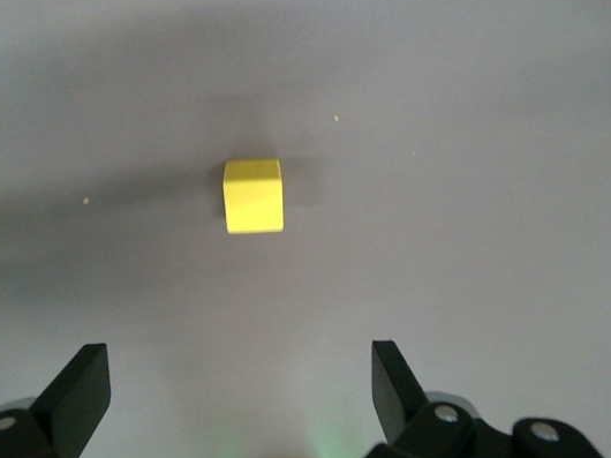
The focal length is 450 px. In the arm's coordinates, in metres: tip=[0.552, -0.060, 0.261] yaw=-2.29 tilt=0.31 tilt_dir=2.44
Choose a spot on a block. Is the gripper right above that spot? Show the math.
Block: at (253, 180)
Going straight down, the gripper lands at: (252, 133)
Offset right in the picture ≈ 0.001 m
Offset up in the picture ≈ -0.027 m
Picture right, in the arm's axes = (cos(yaw), sin(yaw)) = (cos(-2.29), sin(-2.29)) = (-0.659, -0.752)
Picture up, in the arm's axes = (-sin(yaw), cos(yaw)) = (0.752, -0.659)
Move = offset right × picture right + offset up × picture up = 0.001 × (-0.659, -0.752) + (-0.027) × (0.752, -0.659) = (-0.021, 0.017) m
New position = tip + move = (0.552, -0.060) + (-0.021, 0.017) = (0.531, -0.043) m
Distance to move = √((-0.021)² + 0.017²) = 0.027 m
Lined up (within 0.02 m)? 0.027 ≥ 0.02, so no
